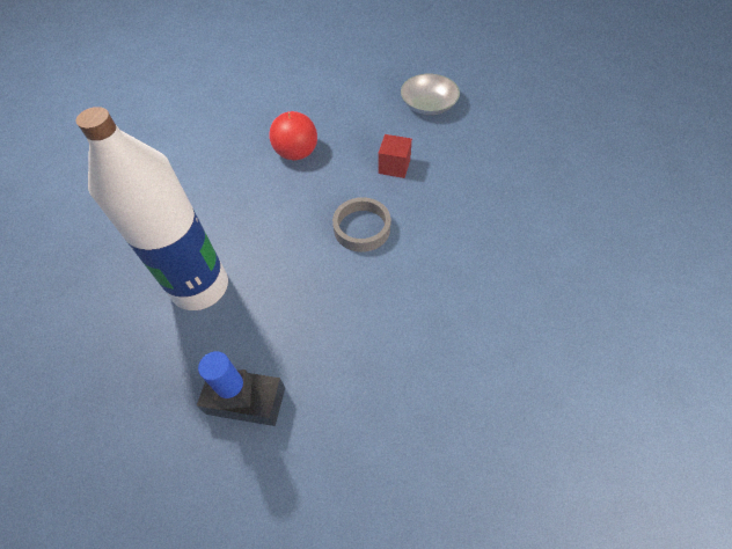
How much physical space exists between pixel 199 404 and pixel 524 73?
0.877 metres

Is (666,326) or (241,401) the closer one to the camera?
(241,401)

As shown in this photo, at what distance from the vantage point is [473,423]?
1.925ft

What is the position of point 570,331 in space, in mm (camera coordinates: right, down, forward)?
(286, 80, 650)

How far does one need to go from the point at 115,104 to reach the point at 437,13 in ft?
2.439

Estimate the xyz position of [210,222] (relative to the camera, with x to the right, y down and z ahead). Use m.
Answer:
(-0.258, -0.085, 0.770)

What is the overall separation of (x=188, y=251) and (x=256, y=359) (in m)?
0.172

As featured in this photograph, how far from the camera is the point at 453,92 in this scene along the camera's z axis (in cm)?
90.5

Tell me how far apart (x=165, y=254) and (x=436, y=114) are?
1.844ft

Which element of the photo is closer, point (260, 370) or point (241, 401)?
point (241, 401)

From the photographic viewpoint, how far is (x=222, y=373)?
0.487m

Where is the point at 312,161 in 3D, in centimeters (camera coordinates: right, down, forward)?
(-9.8, -20.4, 84.0)

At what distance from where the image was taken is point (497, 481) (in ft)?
1.805

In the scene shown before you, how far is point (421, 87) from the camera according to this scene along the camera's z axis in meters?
0.928

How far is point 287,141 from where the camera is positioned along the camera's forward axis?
0.784 metres

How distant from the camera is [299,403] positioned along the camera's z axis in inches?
23.83

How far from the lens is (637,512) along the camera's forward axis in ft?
1.737

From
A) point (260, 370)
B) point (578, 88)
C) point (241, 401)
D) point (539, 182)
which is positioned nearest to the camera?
point (241, 401)

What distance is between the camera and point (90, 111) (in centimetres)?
44.7

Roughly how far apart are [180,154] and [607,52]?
908mm

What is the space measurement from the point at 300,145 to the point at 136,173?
357 millimetres

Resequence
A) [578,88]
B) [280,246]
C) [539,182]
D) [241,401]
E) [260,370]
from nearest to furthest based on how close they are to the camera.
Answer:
[241,401]
[260,370]
[280,246]
[539,182]
[578,88]

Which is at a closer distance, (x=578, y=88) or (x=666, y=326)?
(x=666, y=326)
